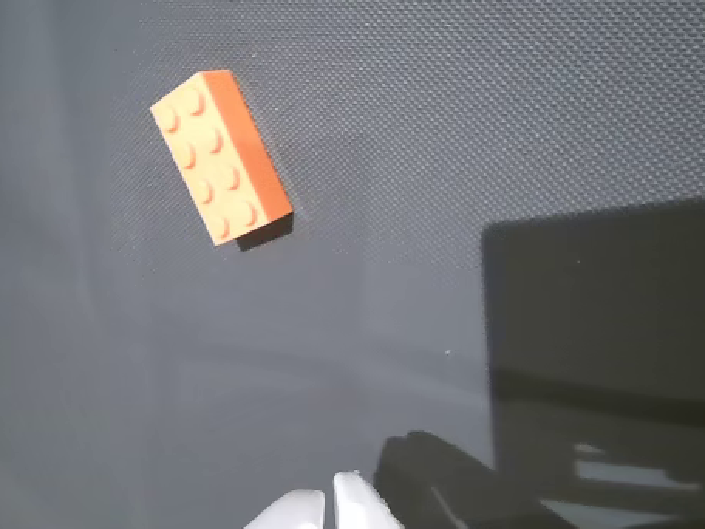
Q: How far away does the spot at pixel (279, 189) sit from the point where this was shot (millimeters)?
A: It's about 123 mm away.
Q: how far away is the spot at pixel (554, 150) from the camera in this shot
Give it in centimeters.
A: About 10.0 cm from the camera.
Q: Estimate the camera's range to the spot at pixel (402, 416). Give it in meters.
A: Somewhere near 0.128 m.
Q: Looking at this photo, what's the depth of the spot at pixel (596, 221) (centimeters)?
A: I'd say 10.0 cm.
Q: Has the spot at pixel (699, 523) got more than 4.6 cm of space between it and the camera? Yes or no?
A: Yes
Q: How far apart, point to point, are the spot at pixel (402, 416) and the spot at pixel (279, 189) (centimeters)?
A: That's roughly 6.1 cm.
